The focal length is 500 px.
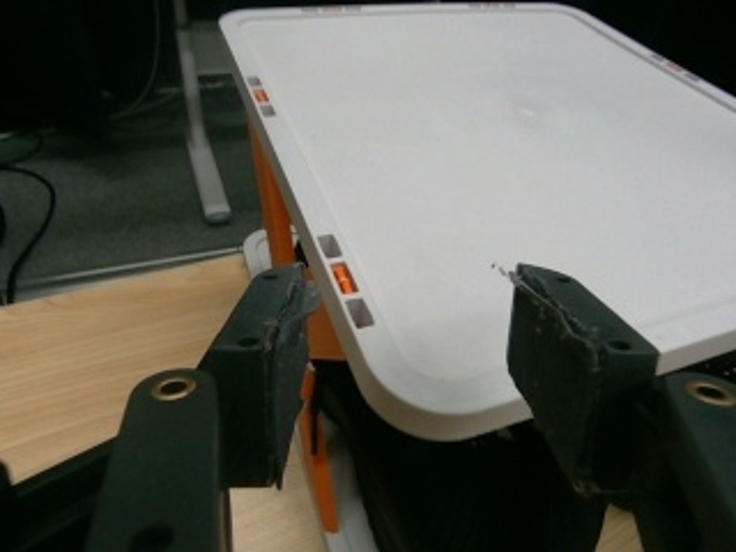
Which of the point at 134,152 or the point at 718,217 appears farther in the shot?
the point at 134,152

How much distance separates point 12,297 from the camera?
1128 millimetres

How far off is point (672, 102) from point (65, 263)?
1.325 metres

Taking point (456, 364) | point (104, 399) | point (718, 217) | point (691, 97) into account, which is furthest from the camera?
point (104, 399)

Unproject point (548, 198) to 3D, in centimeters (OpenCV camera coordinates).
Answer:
(6.7, -2.9, 18.6)

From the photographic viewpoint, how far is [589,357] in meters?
0.073

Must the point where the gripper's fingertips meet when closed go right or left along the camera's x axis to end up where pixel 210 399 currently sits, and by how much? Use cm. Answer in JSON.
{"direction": "left", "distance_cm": 2.8}

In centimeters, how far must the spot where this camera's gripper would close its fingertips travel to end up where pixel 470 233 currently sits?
6.3

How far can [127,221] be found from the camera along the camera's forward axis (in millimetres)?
1346

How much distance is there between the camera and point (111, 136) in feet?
5.301

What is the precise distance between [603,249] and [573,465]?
0.367ft

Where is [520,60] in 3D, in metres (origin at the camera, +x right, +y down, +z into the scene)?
(0.083, -0.117, 0.271)

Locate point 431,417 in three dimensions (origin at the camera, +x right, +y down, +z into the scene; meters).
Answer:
(0.015, 0.033, 0.117)

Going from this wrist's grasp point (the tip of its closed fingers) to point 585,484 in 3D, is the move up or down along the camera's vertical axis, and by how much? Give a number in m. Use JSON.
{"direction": "down", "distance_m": 0.024}

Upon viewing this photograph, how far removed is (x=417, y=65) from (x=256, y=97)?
8.9cm

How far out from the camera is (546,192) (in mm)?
189

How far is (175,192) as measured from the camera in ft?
4.772

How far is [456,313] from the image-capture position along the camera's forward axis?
141 millimetres

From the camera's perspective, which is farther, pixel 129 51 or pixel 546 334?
pixel 129 51

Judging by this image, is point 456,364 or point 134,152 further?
point 134,152

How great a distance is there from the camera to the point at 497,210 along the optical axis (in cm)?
17.7

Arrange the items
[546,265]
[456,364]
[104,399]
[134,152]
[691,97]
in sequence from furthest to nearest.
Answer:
[134,152] > [104,399] > [691,97] > [546,265] > [456,364]

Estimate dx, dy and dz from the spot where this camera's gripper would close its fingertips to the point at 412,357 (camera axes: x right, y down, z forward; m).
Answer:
(0.003, 0.013, 0.015)

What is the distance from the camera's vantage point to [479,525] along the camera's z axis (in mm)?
194

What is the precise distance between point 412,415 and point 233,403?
5.6 centimetres

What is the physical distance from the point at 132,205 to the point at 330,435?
51.86 inches

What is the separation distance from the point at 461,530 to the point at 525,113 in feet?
0.595
